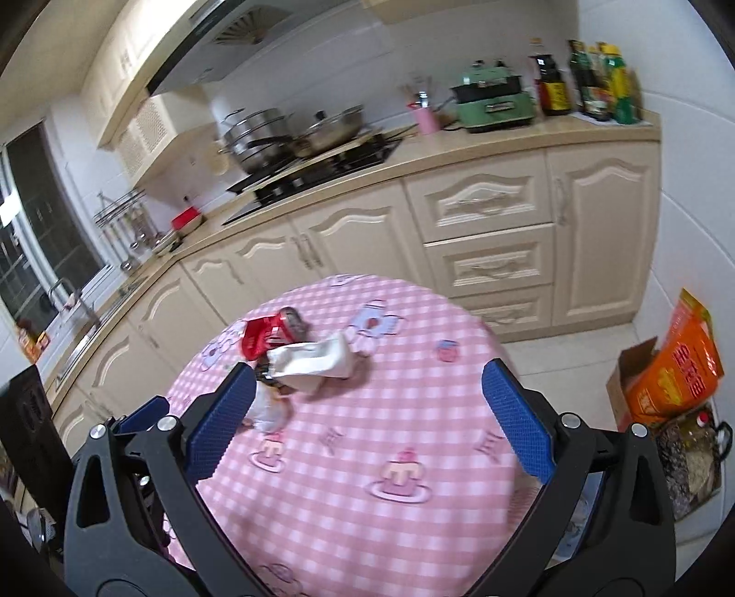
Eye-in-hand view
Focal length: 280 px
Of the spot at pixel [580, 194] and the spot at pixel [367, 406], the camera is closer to the spot at pixel [367, 406].
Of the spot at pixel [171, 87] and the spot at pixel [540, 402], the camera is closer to the spot at pixel [540, 402].
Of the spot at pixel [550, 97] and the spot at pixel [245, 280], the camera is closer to the spot at pixel [550, 97].
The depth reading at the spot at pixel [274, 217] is 0.937m.
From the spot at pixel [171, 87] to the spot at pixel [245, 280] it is 1.032m.
